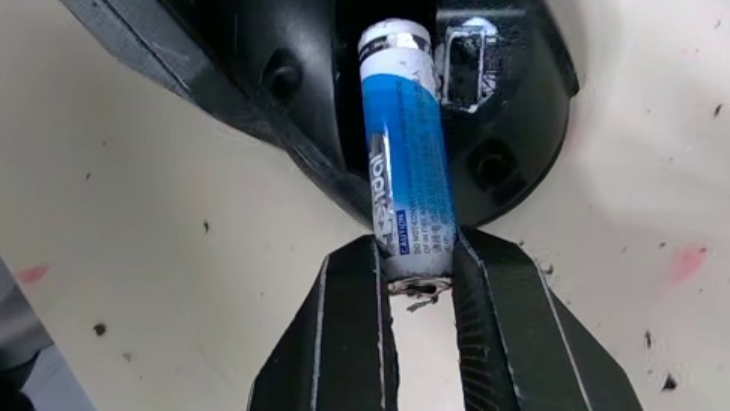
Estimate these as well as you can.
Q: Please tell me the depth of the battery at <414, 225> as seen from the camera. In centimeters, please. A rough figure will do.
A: Around 9 centimeters.
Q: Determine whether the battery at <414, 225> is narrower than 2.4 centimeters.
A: Yes.
